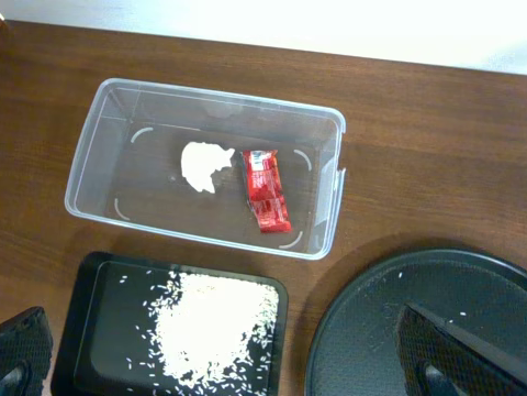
In the plane perpendicular to the gripper's axis, the tool must move to align with the black tray at <101, 339> by 6.5 inches to the left and 11.9 inches down.
Along the gripper's pointing direction, the red wrapper at <265, 191> lies ahead of the fingertips by 15.0 inches.
To be level with the black tray at <101, 339>, the gripper must still advance 10.6 inches.
The lateral offset of the red wrapper at <265, 191> from the gripper fingertips is 2.1 inches to the right.
